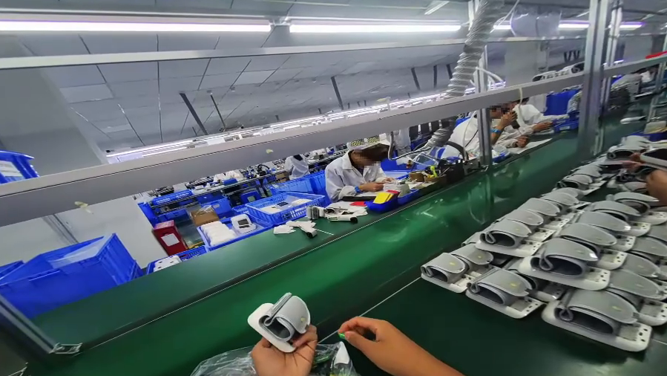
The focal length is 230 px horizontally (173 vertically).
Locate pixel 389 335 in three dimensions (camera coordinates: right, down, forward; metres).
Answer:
(0.079, 0.283, 0.331)

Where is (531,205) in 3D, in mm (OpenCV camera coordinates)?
(470, 67, 679)

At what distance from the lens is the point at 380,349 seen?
1.040 feet

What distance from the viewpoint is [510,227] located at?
22.11 inches

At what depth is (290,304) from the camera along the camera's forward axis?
0.358 meters

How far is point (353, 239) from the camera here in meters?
1.149

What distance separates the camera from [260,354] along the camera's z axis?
317 millimetres

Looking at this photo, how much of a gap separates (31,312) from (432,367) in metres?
1.790

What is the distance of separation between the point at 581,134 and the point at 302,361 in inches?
64.01

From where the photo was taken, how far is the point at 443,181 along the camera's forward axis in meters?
1.465

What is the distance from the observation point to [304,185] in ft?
11.119

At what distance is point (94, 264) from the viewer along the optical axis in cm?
90.8

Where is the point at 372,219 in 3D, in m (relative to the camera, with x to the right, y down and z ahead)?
(0.161, 0.189, 1.062)

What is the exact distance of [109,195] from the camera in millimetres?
236
